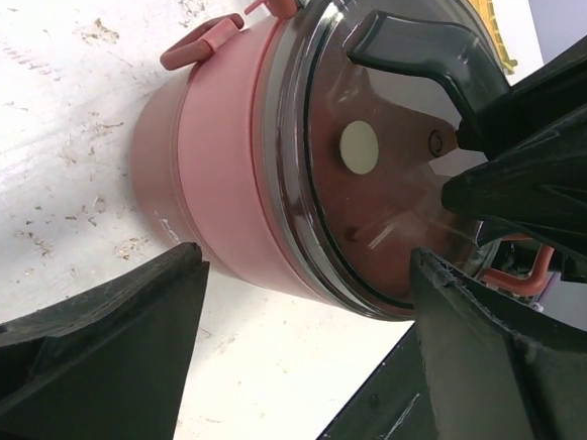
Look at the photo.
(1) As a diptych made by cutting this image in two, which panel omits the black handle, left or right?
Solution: left
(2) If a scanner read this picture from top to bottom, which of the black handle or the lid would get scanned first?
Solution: the black handle
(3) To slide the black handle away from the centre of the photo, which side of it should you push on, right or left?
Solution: left
